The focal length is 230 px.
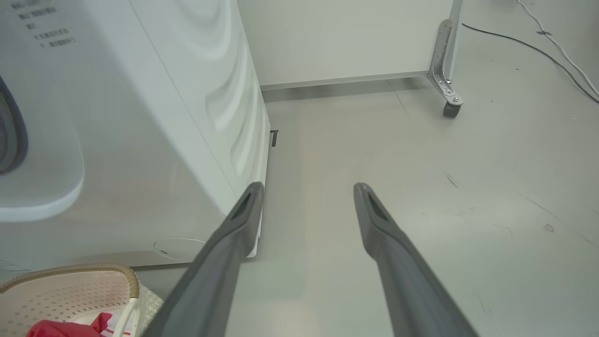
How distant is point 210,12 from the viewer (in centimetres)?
32.7

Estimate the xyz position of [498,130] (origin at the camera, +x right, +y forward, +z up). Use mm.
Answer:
(559, 627, 102)

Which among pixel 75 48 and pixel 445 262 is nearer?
pixel 75 48

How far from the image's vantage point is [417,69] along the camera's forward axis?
0.744 metres

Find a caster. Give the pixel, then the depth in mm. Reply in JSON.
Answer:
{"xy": [451, 108], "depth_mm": 664}

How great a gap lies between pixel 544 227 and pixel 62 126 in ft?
2.482

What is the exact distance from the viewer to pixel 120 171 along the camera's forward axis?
0.241 metres

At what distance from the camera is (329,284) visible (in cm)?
41.0

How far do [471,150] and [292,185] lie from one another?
470mm

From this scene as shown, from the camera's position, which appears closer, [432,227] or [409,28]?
[432,227]

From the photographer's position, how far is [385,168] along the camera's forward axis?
58.3 cm

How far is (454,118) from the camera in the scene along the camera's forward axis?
2.253 ft

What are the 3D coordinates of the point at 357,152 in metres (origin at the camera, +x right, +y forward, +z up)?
(0.164, 0.633, 0.039)

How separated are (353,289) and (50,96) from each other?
46.4cm

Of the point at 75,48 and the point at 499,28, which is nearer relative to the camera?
the point at 75,48

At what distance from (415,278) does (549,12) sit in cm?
201.4

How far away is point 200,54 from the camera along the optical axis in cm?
28.4

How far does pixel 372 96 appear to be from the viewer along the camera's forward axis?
2.676 feet
